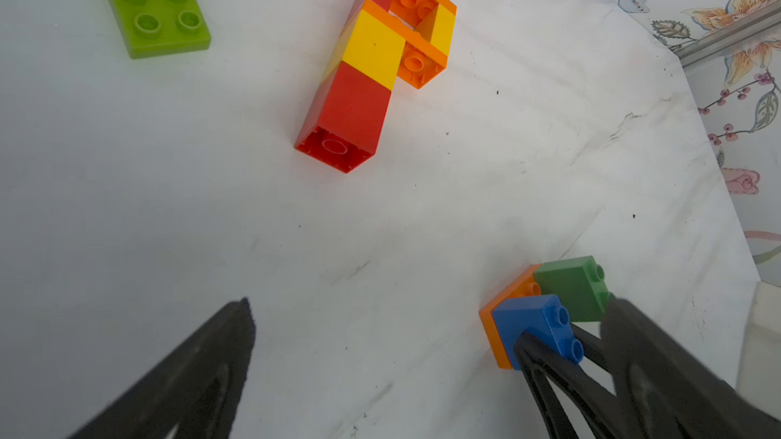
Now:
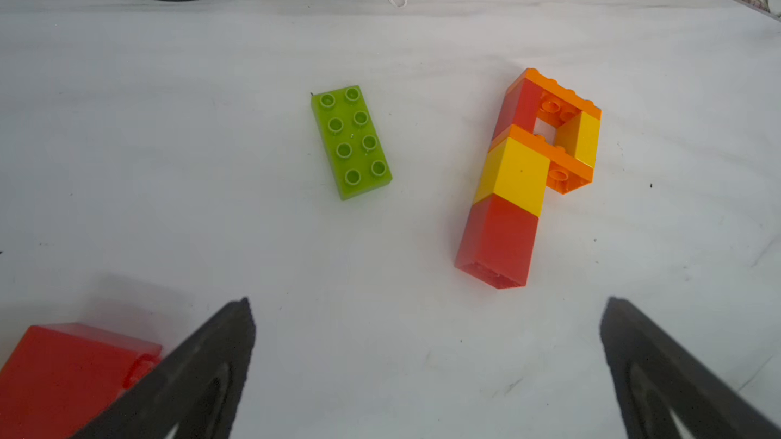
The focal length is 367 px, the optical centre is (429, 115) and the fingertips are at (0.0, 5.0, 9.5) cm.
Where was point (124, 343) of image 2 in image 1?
out of view
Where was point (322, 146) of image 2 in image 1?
out of view
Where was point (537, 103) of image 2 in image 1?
out of view
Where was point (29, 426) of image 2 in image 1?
out of view
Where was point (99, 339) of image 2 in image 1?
out of view
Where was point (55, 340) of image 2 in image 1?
out of view
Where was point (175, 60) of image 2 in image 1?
out of view
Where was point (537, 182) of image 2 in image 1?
[391, 59]
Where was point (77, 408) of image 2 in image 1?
out of view
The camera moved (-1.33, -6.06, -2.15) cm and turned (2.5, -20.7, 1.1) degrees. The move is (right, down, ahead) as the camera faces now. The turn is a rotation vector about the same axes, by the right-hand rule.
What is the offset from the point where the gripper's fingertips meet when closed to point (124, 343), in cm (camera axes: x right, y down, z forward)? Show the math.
In image 1: out of view, so can't triangulate
Depth by eye: about 14.8 cm
Right of the camera: about -12.3 cm
Down from the camera: about 8.7 cm
Offset = (right, down, depth) - fingertips = (-12.3, 8.7, 14.8) - (0.0, 5.0, 9.5) = (-12.3, 3.7, 5.3) cm
Would closing now pinch that exact spot? no
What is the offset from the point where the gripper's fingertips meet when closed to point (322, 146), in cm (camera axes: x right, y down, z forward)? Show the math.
In image 1: out of view, so can't triangulate
Depth by eye: about 22.7 cm
Right of the camera = (x - centre x) * depth / focal length = (322 - 429) * 22.7 / 367 = -6.6 cm
Down from the camera = (y - centre y) * depth / focal length = (146 - 115) * 22.7 / 367 = 1.9 cm
Offset = (right, down, depth) - fingertips = (-6.6, 1.9, 22.7) - (0.0, 5.0, 9.5) = (-6.6, -3.1, 13.2) cm
Would closing now pinch that exact spot? no
